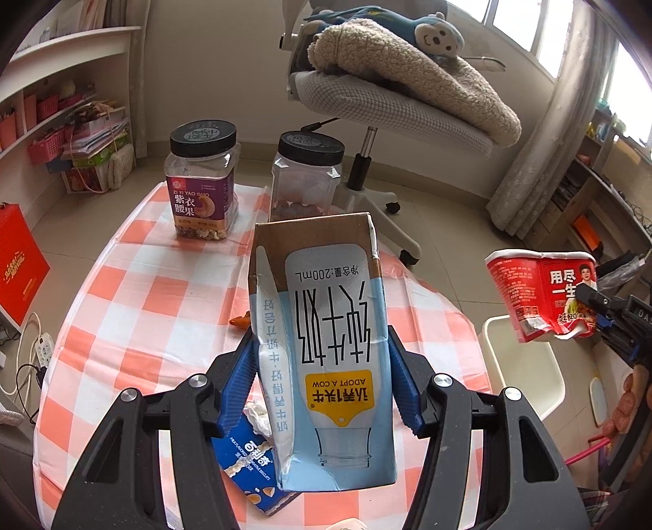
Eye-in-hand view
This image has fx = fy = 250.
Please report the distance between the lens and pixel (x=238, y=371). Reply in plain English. The range from the camera to pixel (x=238, y=371) is 3.2 inches.
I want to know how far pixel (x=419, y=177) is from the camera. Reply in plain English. The range from the camera to pixel (x=419, y=177) is 48.7 inches.
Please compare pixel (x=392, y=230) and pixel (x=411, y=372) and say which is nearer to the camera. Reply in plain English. Pixel (x=392, y=230) and pixel (x=411, y=372) differ in depth, and the closer of them is pixel (x=411, y=372).
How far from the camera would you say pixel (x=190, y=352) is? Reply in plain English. The camera is separated from pixel (x=190, y=352) by 9.7 inches.
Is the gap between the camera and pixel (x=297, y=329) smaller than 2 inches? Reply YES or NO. NO
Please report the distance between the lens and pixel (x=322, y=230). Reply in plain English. The estimated depth of pixel (x=322, y=230) from the camera is 4.0 inches.
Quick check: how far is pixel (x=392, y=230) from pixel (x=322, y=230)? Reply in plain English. Between pixel (x=392, y=230) and pixel (x=322, y=230), the distance is 28.0 inches.
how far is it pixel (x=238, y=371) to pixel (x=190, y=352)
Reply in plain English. Pixel (x=238, y=371) and pixel (x=190, y=352) sit about 8.3 inches from each other.
